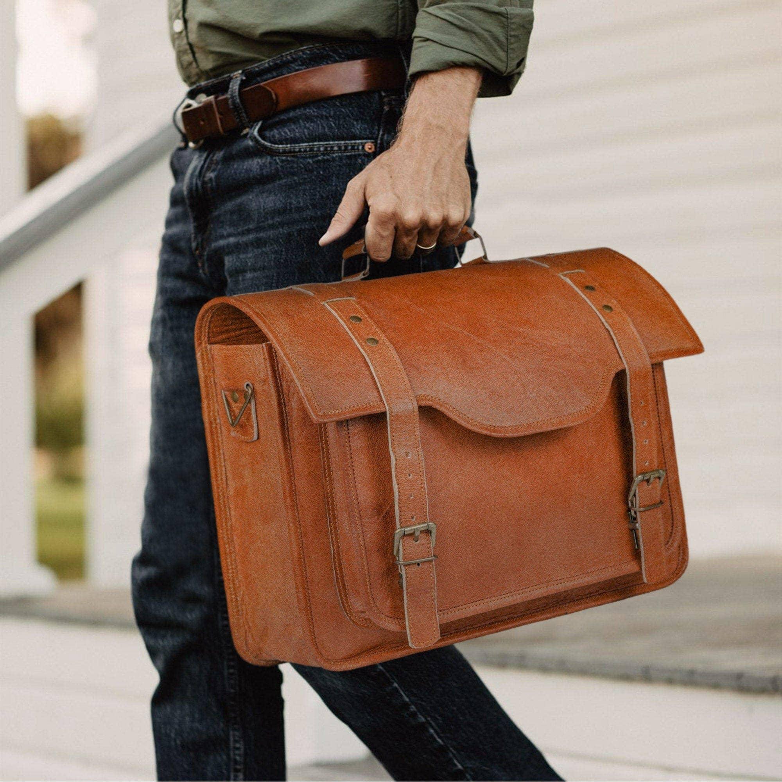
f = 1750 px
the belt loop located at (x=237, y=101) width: 0.01 m
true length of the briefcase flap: 0.38 m
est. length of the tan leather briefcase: 0.40 m
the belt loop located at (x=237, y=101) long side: 0.05 m
